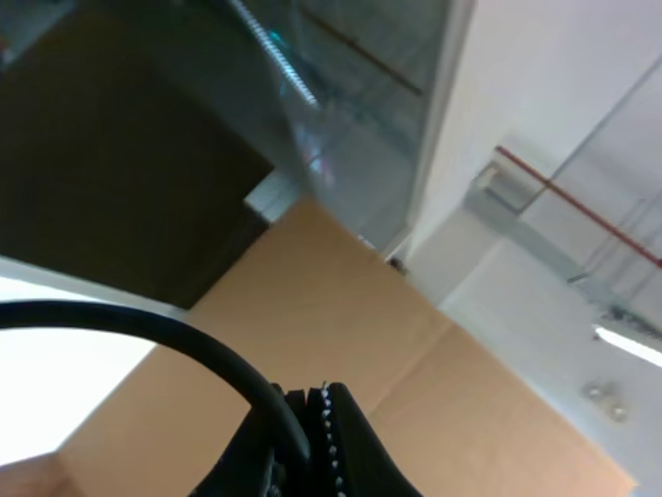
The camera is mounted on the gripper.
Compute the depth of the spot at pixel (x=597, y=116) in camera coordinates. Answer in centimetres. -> 227.6 centimetres
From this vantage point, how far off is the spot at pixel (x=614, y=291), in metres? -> 3.049 metres
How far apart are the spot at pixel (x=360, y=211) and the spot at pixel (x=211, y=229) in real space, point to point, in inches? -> 81.8 inches
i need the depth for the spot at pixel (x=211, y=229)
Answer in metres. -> 0.982 metres
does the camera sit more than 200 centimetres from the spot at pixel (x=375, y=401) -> no
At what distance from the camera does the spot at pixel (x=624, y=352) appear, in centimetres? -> 322.0 centimetres
